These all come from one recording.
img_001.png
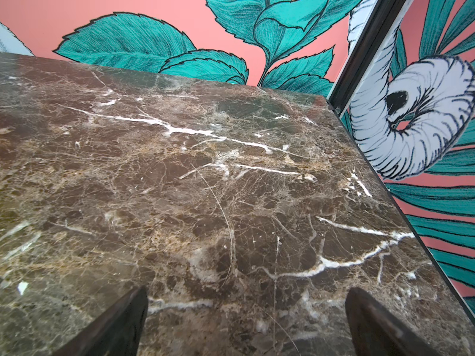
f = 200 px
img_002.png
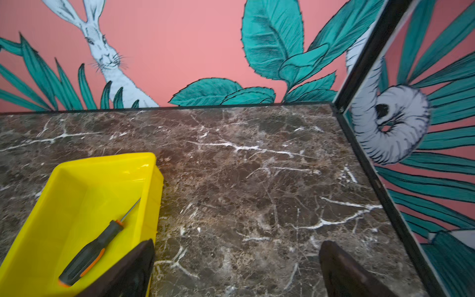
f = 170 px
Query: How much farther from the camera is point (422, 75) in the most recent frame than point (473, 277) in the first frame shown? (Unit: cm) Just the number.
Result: 10.0
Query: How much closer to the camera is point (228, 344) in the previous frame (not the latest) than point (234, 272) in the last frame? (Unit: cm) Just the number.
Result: 13.4
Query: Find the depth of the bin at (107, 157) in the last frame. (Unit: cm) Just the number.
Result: 30.6
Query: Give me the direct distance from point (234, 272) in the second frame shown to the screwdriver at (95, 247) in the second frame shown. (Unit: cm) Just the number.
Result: 22.3
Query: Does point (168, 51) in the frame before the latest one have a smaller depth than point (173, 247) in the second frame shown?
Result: no
